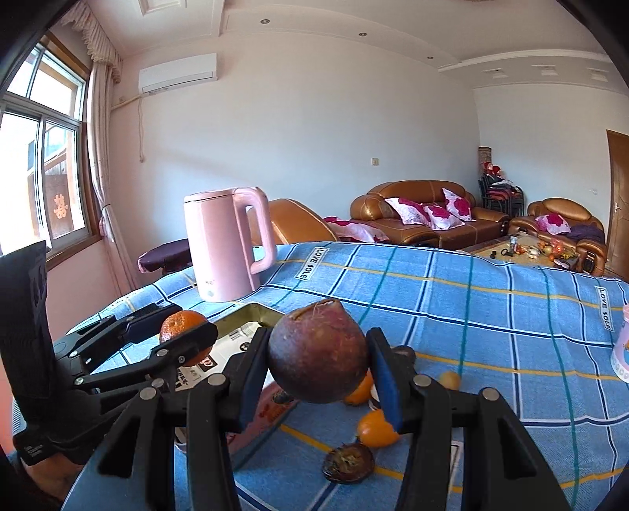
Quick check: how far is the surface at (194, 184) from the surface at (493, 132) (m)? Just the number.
4.65
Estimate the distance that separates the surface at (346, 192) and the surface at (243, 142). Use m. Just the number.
1.24
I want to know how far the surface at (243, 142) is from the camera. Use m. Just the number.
2.04
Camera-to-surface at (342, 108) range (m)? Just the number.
2.27
